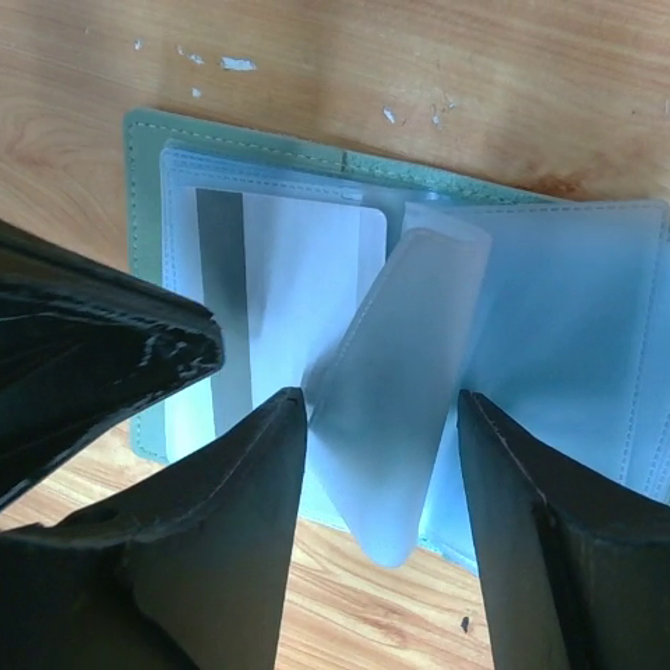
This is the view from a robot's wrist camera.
What's the actual width across the frosted sleeve at column 395, row 366?
0.036 meters.
